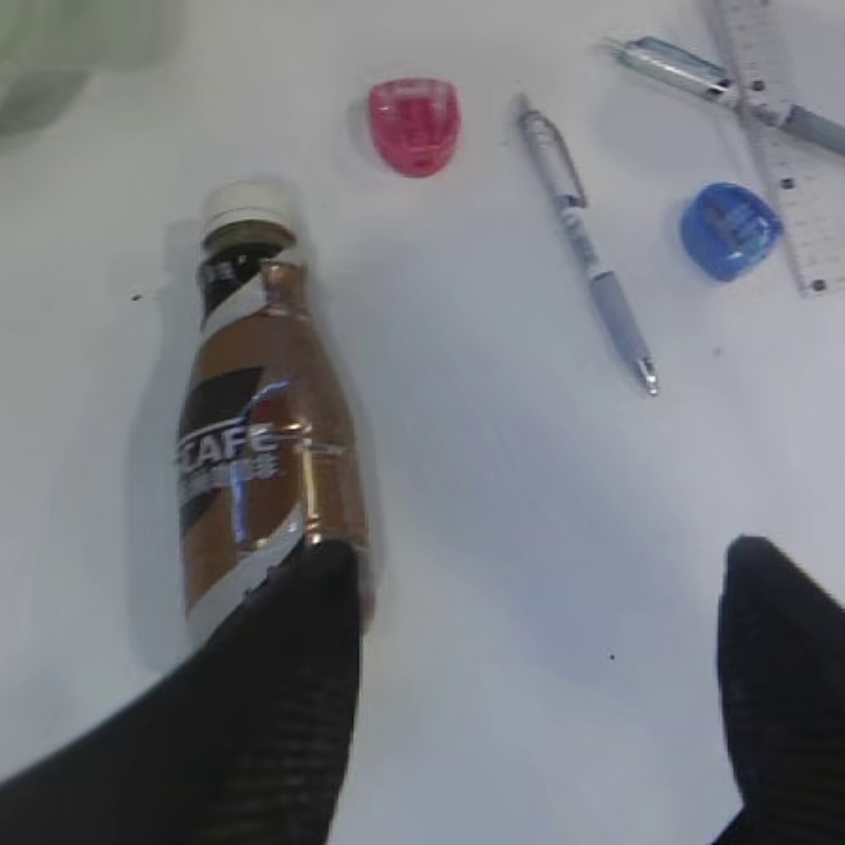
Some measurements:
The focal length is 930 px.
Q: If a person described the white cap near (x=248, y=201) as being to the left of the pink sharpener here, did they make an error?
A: no
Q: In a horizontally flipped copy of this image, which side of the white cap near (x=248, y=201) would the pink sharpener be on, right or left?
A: left
